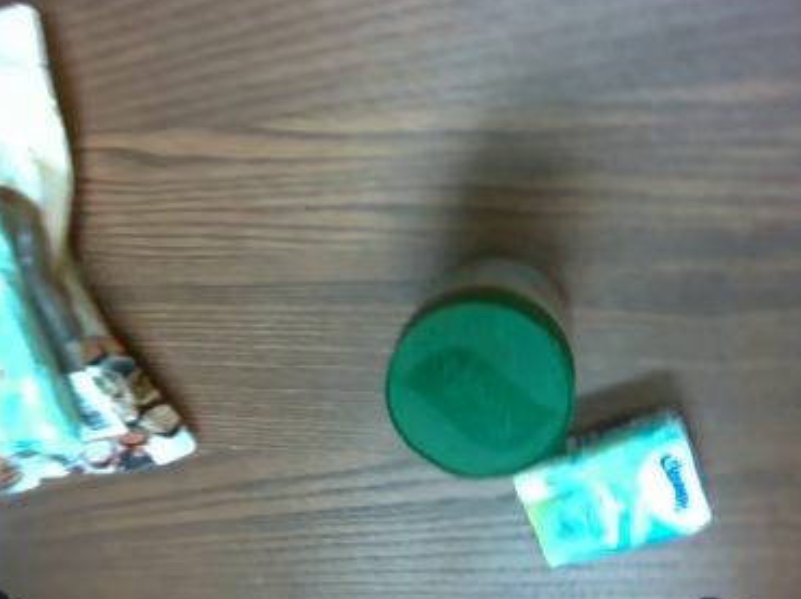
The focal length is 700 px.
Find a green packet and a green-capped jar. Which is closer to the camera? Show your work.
Green packet: at (613, 498), depth ~ 30.3 cm
Green-capped jar: at (483, 370), depth ~ 23.9 cm
Compare the depths: 23.9 < 30.3
Closer: green-capped jar
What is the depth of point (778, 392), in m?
0.30
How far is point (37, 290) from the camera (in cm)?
31.9
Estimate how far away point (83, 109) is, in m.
0.33
